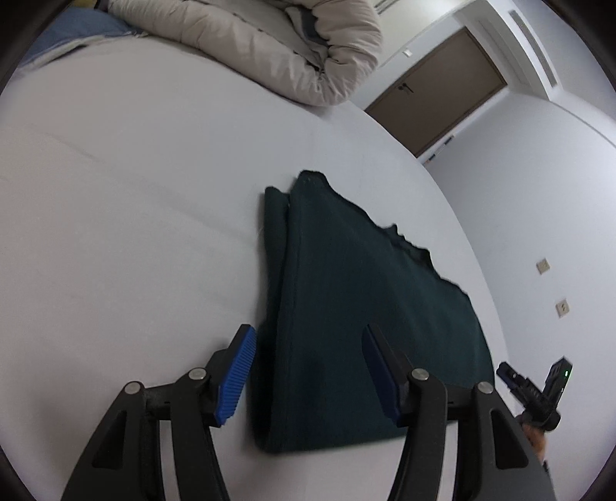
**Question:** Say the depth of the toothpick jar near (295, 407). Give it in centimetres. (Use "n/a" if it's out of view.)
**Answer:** n/a

**Question:** Find a dark green garment and give the pixel. (Use "n/a" if it's out of view.)
**Answer:** (366, 289)

**Question:** how far apart the surface at (121, 358) and the white bed sheet near (115, 192)
Give it in centimetres. (Use "n/a" if it's out of view.)
**Answer:** 12.2 centimetres

**Question:** Point to a brown door, then give the depth in centimetres. (Use "n/a" if it's out of view.)
**Answer:** (435, 100), 186.7 centimetres

